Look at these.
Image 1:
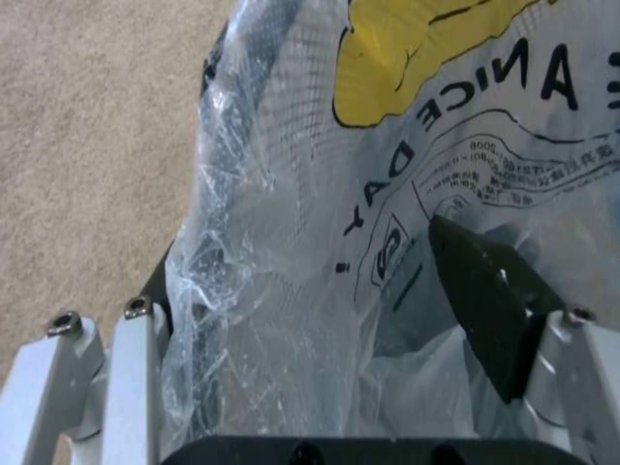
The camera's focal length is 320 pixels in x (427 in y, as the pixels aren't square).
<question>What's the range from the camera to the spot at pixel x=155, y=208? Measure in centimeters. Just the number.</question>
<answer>35</answer>
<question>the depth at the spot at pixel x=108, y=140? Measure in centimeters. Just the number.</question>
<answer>37</answer>
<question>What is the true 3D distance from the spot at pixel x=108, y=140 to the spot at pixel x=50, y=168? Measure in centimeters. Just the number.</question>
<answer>7</answer>
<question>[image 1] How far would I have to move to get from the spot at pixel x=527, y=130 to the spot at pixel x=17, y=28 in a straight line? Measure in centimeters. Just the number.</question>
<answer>62</answer>
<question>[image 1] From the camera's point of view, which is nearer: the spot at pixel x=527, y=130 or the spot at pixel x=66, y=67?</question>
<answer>spot at pixel x=527, y=130</answer>
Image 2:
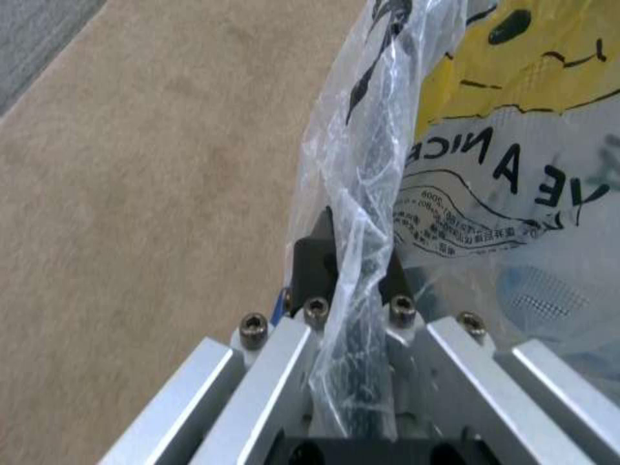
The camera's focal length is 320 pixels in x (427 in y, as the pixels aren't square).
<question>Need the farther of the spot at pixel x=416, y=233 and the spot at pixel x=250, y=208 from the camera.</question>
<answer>spot at pixel x=250, y=208</answer>
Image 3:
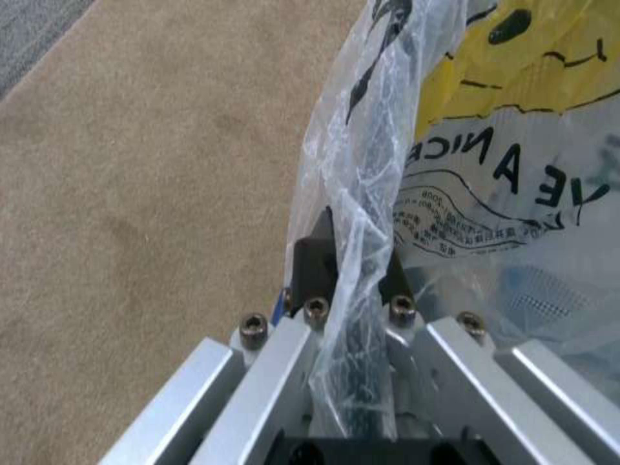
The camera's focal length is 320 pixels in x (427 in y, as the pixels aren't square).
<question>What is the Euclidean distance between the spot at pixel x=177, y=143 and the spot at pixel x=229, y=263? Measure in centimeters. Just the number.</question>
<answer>18</answer>
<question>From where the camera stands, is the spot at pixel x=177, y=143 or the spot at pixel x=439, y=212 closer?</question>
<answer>spot at pixel x=439, y=212</answer>
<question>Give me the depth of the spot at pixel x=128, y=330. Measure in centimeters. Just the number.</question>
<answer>41</answer>
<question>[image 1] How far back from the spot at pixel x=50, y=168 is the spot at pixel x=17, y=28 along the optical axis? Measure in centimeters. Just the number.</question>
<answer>6</answer>
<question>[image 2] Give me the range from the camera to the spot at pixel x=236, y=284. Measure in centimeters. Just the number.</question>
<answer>46</answer>
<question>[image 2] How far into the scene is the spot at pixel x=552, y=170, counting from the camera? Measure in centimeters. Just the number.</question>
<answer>19</answer>
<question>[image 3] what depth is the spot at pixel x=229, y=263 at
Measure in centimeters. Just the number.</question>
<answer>46</answer>
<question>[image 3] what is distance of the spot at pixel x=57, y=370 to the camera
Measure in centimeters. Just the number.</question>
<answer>38</answer>
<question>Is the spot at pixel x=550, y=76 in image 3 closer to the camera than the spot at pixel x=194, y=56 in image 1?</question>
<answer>Yes</answer>
